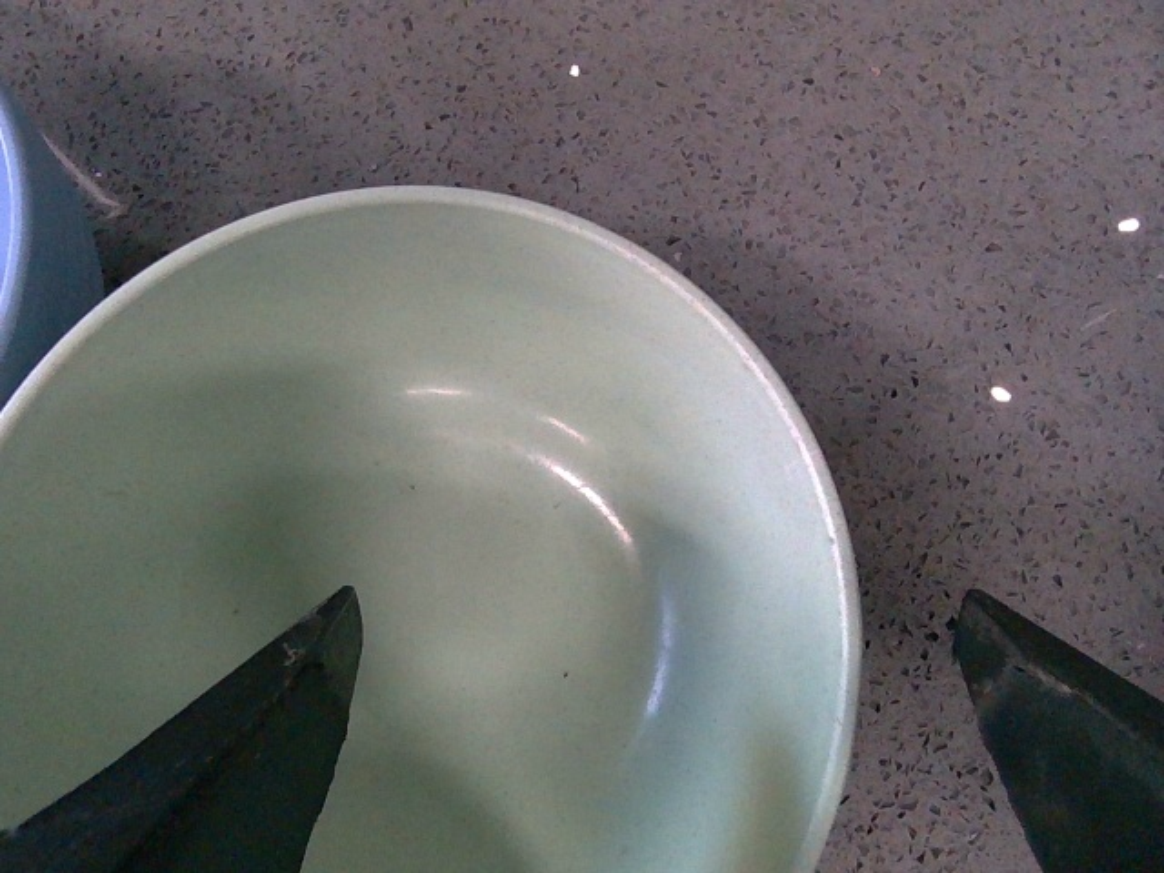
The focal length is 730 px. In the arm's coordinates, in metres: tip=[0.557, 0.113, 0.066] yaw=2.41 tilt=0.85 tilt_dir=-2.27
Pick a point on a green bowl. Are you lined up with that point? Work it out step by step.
Green bowl: pixel (446, 401)
Spot straight below the gripper: (625, 636)
Offset right in the picture ≈ -0.038 m
Offset up in the picture ≈ 0.047 m
Picture right, in the arm's axes = (cos(yaw), sin(yaw)) = (cos(2.41), sin(2.41)) = (-0.744, 0.668)
Picture up, in the arm's axes = (-sin(yaw), cos(yaw)) = (-0.668, -0.744)
Move = offset right · picture right + offset up · picture up = -0.038 · (-0.744, 0.668) + 0.047 · (-0.668, -0.744) = (-0.003, -0.060) m
Target = tip + move = (0.557, 0.113) + (-0.003, -0.060) = (0.554, 0.053) m
Length of the move = √((-0.003)² + (-0.060)²) = 0.060 m
Lined up (within 0.02 m)? 0.060 ≥ 0.02, so no
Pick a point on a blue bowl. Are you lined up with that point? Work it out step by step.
Blue bowl: pixel (50, 271)
Spot straight below the gripper: (625, 636)
Offset right in the picture ≈ -0.098 m
Offset up in the picture ≈ 0.053 m
Picture right, in the arm's axes = (cos(yaw), sin(yaw)) = (cos(2.41), sin(2.41)) = (-0.744, 0.668)
Picture up, in the arm's axes = (-sin(yaw), cos(yaw)) = (-0.668, -0.744)
Move = offset right · picture right + offset up · picture up = -0.098 · (-0.744, 0.668) + 0.053 · (-0.668, -0.744) = (0.038, -0.105) m
Target = tip + move = (0.557, 0.113) + (0.038, -0.105) = (0.595, 0.008) m
Length of the move = √(0.038² + (-0.105)²) = 0.112 m
Lined up (within 0.02 m)? 0.112 ≥ 0.02, so no
